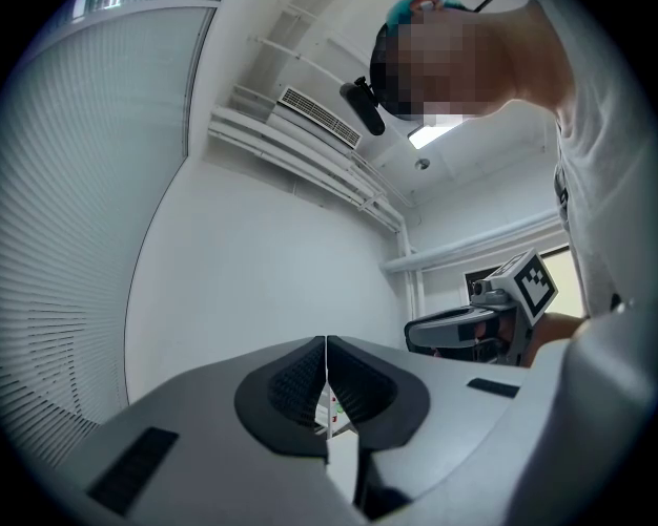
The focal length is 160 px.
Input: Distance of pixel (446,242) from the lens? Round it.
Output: 2.0 metres
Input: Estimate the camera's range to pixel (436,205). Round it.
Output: 2.2 metres
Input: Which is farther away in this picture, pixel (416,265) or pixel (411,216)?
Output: pixel (411,216)
